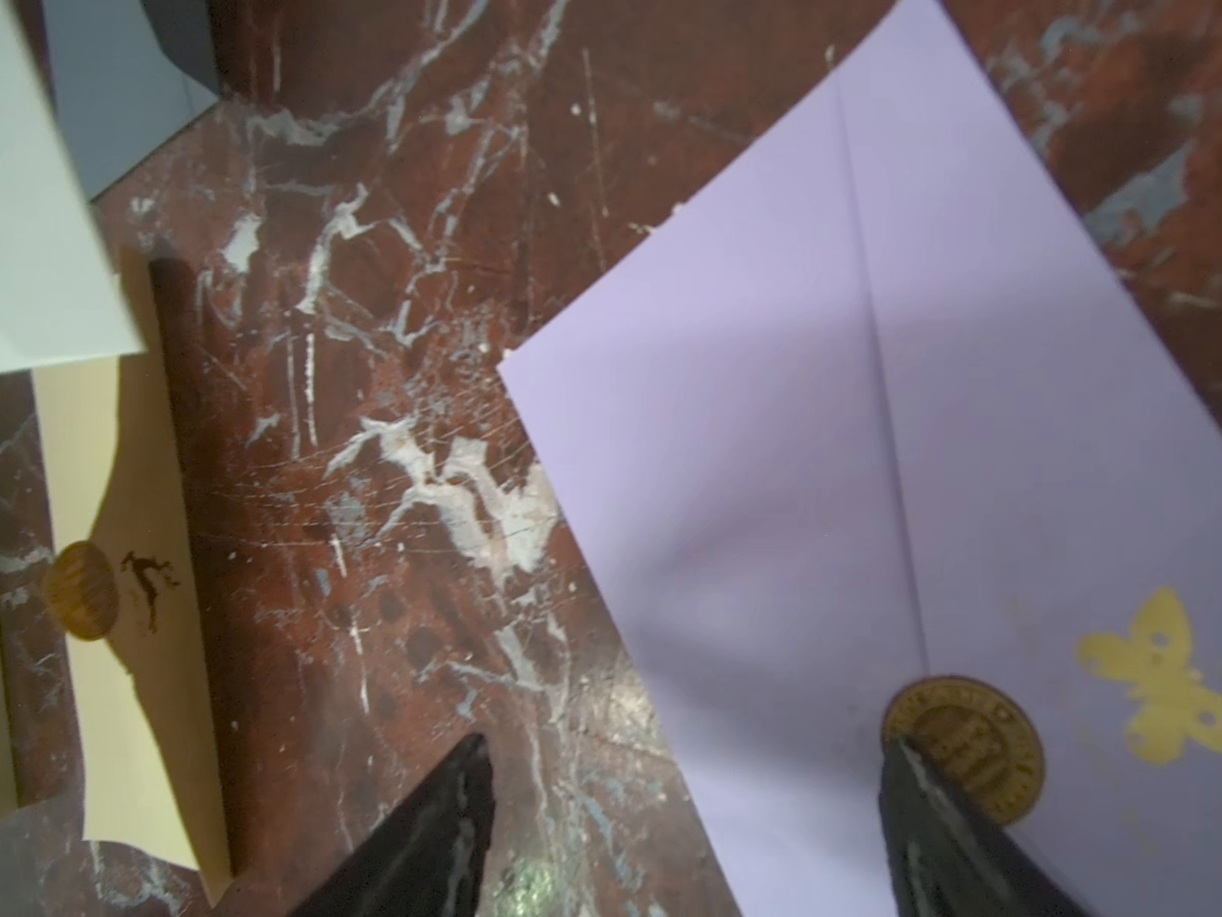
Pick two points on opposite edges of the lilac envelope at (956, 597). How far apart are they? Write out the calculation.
Real size ≈ 11.2 cm
Endpoints: (685, 778), (1216, 425)
Size in the image = √((1216 - 685)² + (778 - 425)²) = 638 px
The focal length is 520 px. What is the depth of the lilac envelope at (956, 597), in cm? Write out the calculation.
Distance = focal length × real size / size in the image = 520 × 11.2 / 638 = 9.1 cm
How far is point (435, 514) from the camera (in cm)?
14.2
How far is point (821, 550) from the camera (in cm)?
9.9
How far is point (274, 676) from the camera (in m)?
0.176
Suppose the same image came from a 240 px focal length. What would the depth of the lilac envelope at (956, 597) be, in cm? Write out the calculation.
Distance = focal length × real size / size in the image = 240 × 11.2 / 638 = 4.2 cm
